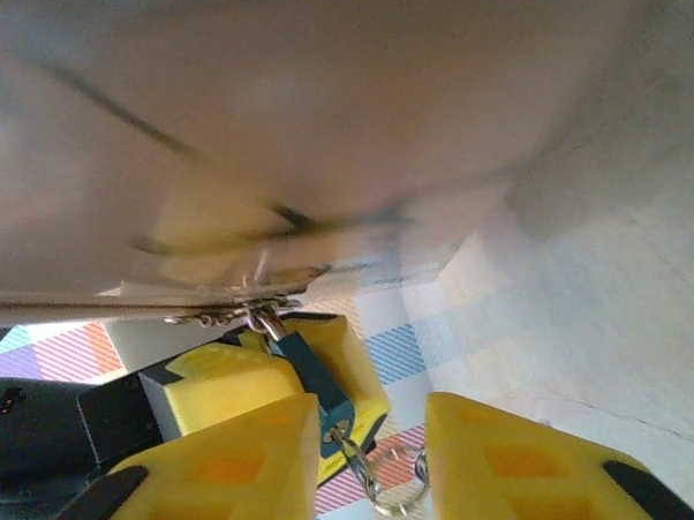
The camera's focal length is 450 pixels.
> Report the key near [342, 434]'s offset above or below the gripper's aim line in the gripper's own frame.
Down 2.5 centimetres.
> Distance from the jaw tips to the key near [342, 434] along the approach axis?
1.7 centimetres.
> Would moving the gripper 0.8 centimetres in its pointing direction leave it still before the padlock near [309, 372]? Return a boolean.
True
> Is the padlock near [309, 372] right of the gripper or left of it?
Left.
